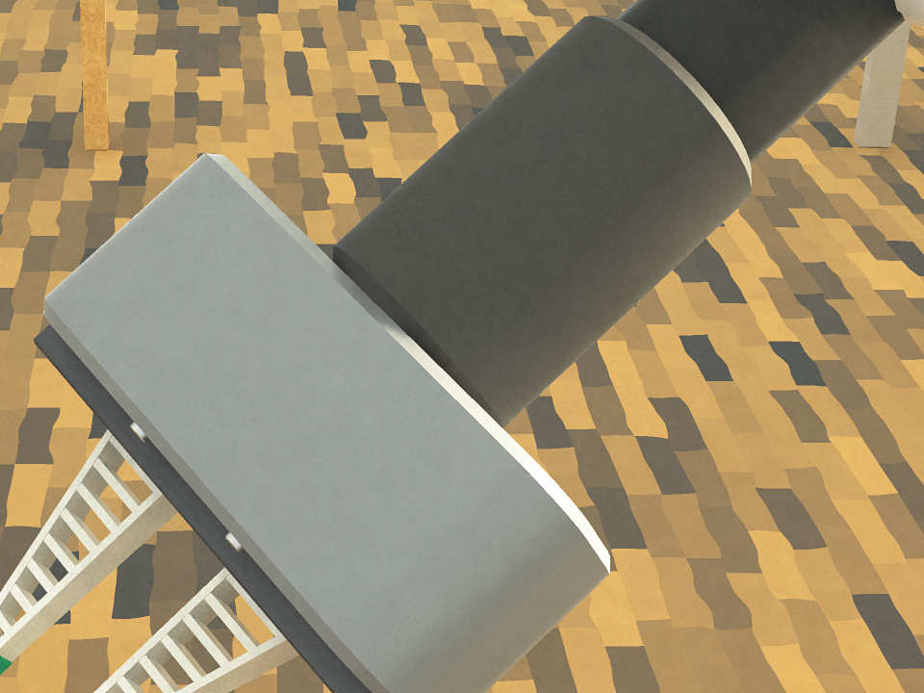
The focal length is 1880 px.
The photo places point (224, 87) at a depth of 13 ft.
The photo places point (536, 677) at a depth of 7 ft.
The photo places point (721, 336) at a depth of 10 ft.
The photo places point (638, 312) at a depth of 10 ft.
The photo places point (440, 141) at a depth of 13 ft.
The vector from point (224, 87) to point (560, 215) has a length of 12 ft.
